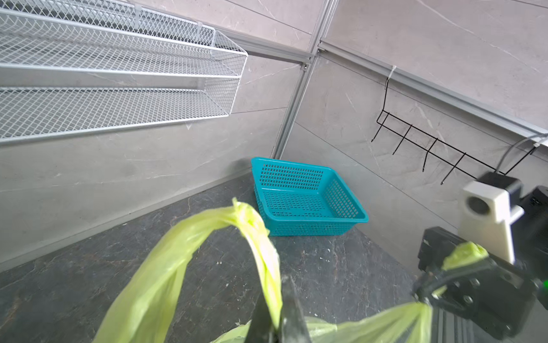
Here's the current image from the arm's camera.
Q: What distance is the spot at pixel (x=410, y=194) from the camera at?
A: ~70 cm.
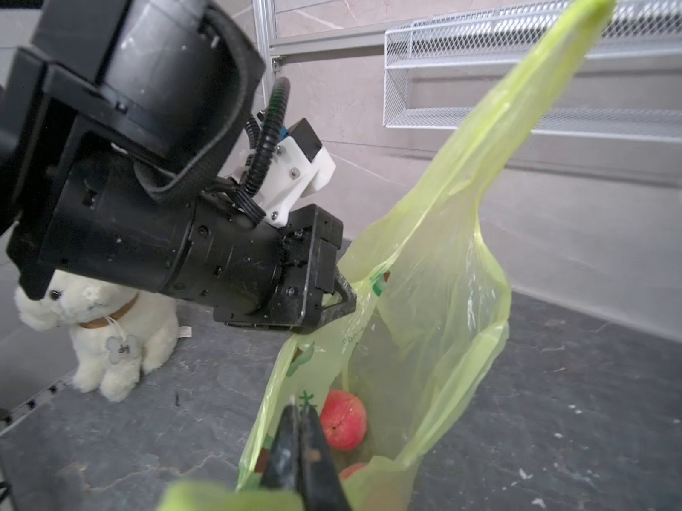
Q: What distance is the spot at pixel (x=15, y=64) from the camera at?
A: ~7 cm.
